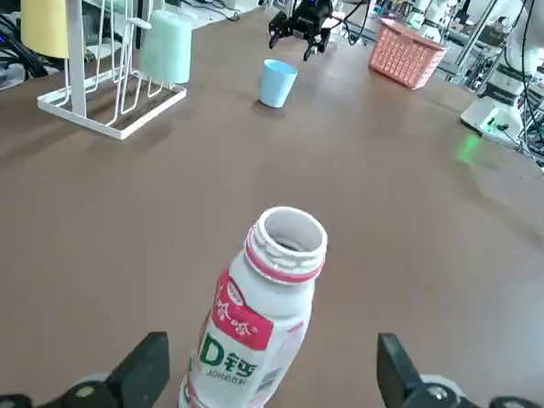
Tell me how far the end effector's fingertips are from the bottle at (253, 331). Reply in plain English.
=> The bottle at (253, 331) is located 29 millimeters from the end effector's fingertips.
